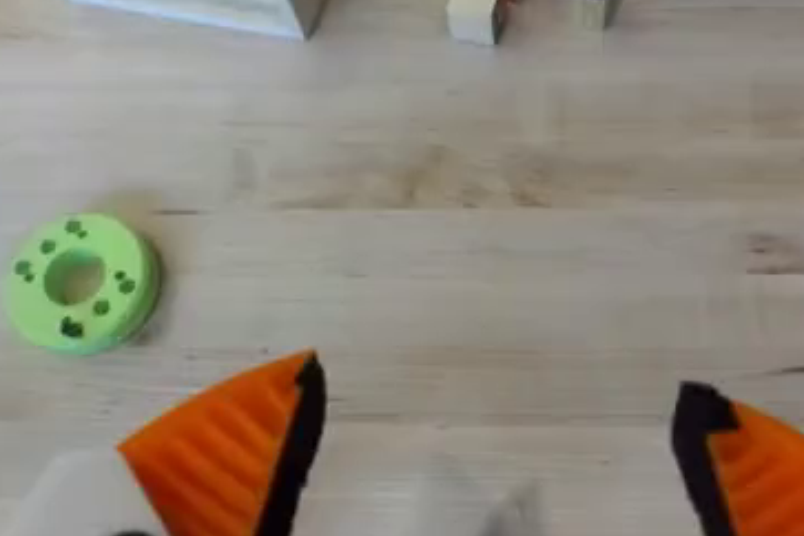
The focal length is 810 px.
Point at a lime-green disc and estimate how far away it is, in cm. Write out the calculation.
Location: (85, 273)
Edge pixels: (51, 349), (115, 220)
Size in the image = √((115 - 51)² + (349 - 220)²) = 144 px
Real size ≈ 8.6 cm
Depth = focal length · real size / size in the image = 810 · 8.6 / 144 = 48.4 cm
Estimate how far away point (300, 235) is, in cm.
50.4
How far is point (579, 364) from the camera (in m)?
0.465
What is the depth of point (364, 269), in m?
0.493
